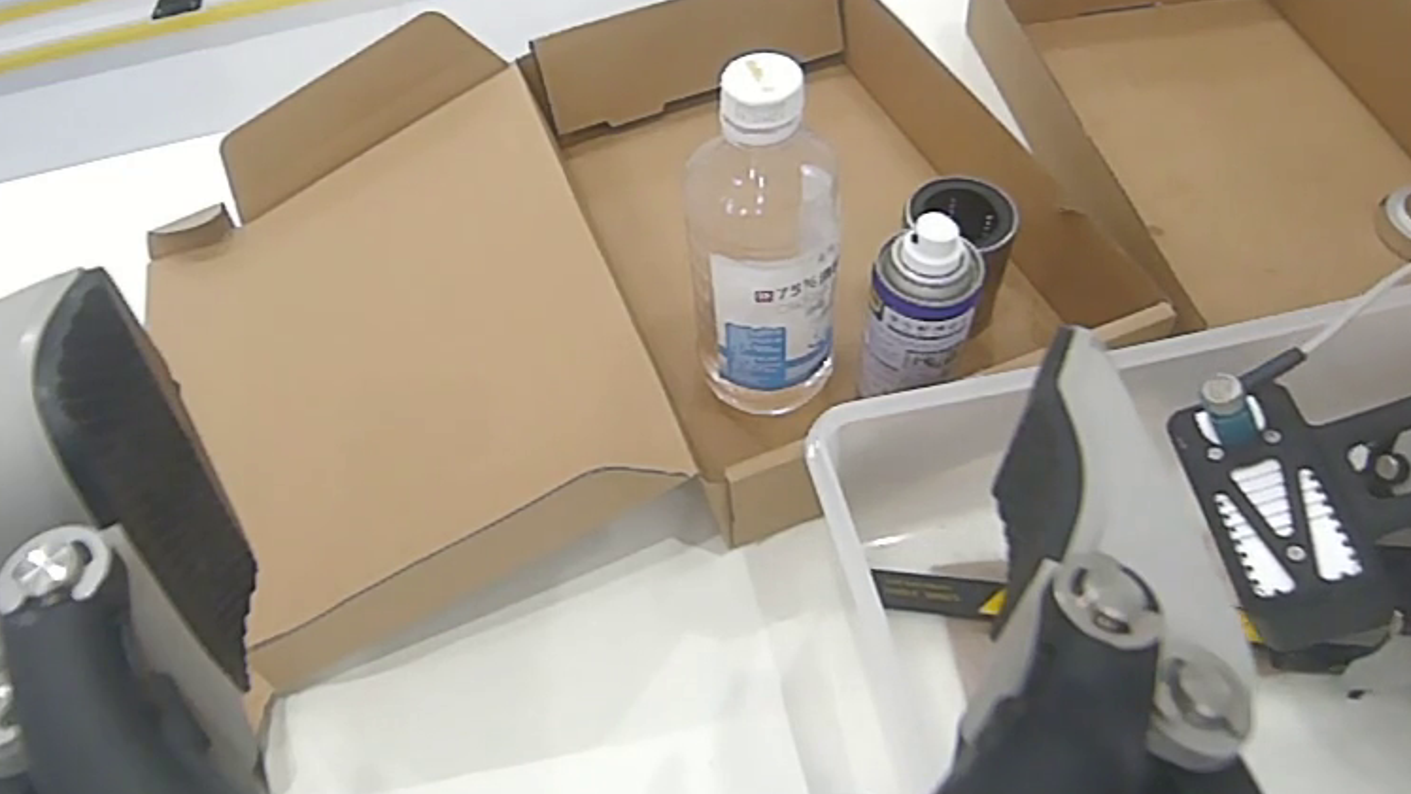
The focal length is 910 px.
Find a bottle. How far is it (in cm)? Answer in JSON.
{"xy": [762, 199], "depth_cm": 35.2}
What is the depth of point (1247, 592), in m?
0.23
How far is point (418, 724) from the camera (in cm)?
37.8
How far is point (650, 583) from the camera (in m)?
0.40
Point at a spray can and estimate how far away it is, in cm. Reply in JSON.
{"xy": [930, 275], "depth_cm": 36.3}
